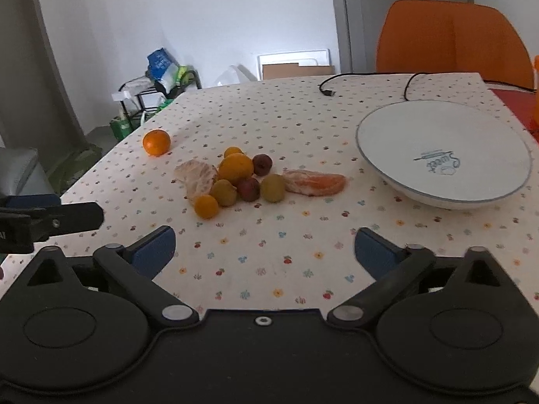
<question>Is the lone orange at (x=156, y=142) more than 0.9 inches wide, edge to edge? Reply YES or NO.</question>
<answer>YES</answer>
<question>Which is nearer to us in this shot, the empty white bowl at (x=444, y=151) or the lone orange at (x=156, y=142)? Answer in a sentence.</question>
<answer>The empty white bowl is the nearer one.</answer>
